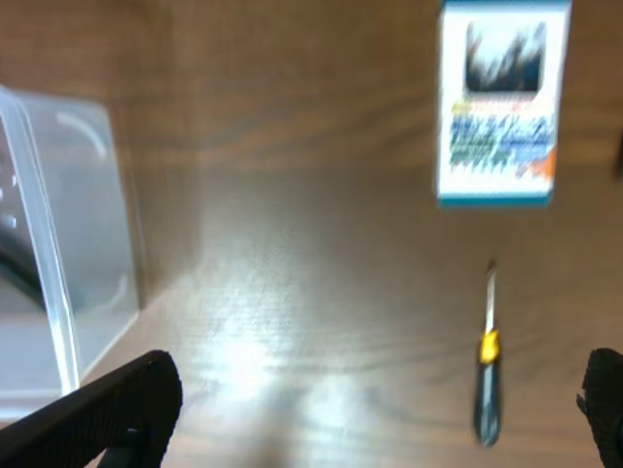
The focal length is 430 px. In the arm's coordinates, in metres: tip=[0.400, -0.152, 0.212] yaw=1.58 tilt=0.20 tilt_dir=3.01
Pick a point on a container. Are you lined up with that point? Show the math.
Container: at (29, 352)
Going straight down, the gripper lands at: (366, 205)
Offset right in the picture ≈ -0.269 m
Offset up in the picture ≈ -0.123 m
Picture right, in the arm's axes = (cos(yaw), sin(yaw)) = (cos(1.58), sin(1.58)) = (-0.009, 1.000)
Picture up, in the arm's axes = (-sin(yaw), cos(yaw)) = (-1.000, -0.009)
Move = offset right · picture right + offset up · picture up = -0.269 · (-0.009, 1.000) + (-0.123) · (-1.000, -0.009) = (0.125, -0.268) m
New position = tip + move = (0.400, -0.152) + (0.125, -0.268) = (0.525, -0.420) m
Distance to move = √(0.125² + (-0.268)²) = 0.296 m
Lined up (within 0.02 m)? 0.296 ≥ 0.02, so no
